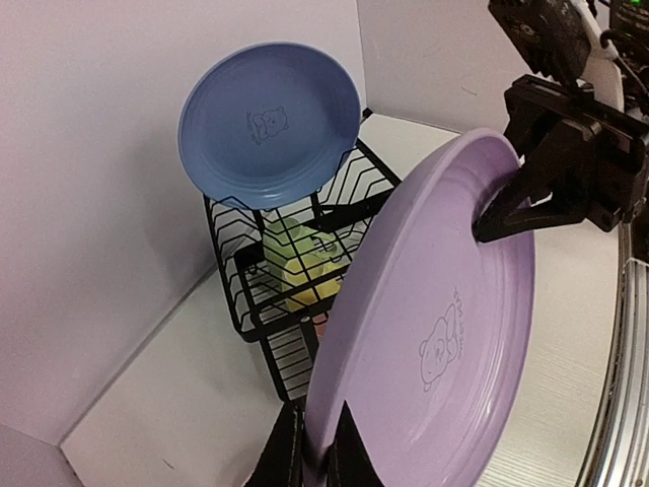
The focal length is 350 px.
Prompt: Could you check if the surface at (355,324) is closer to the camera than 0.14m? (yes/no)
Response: yes

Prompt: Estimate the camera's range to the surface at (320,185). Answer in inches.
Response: Depth: 16.5in.

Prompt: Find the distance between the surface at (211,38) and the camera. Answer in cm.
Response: 48.4cm from the camera.

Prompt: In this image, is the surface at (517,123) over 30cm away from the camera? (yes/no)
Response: no

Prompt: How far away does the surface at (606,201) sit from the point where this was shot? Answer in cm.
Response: The camera is 15.3cm from the surface at (606,201).

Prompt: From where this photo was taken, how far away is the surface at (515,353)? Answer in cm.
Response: It's 19.5cm away.

